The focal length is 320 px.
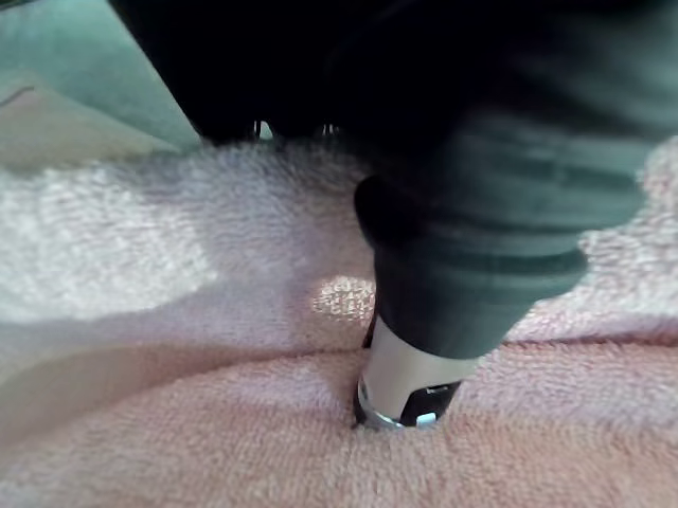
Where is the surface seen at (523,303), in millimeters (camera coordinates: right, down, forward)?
(47, 10, 85)

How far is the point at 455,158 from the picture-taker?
6.1 centimetres

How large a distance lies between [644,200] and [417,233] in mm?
68

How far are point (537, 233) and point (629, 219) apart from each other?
0.045m

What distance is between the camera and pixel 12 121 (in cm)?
11.8

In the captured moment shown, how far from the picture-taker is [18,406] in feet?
0.361

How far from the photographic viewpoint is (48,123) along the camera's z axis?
0.408 feet

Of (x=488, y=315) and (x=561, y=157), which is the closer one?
(x=561, y=157)

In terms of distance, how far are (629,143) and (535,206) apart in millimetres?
30

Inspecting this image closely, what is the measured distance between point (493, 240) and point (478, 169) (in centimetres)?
1.6

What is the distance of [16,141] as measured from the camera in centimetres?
11.5

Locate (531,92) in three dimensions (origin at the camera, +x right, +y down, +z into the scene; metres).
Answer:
(0.027, -0.025, 0.046)

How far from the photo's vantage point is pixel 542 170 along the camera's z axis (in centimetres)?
5.9

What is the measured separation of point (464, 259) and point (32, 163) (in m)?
0.151

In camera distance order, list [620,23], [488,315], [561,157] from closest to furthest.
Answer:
1. [620,23]
2. [561,157]
3. [488,315]

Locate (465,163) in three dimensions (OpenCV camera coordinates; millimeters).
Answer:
(23, -20, 61)

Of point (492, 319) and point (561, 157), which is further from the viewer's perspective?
point (492, 319)

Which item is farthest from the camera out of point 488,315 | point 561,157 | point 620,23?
point 488,315

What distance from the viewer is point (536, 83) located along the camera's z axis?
0.146 ft

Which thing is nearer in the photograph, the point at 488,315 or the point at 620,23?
the point at 620,23

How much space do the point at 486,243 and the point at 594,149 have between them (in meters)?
0.026

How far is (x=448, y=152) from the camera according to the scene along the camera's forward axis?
0.200ft

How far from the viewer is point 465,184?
6.3 centimetres
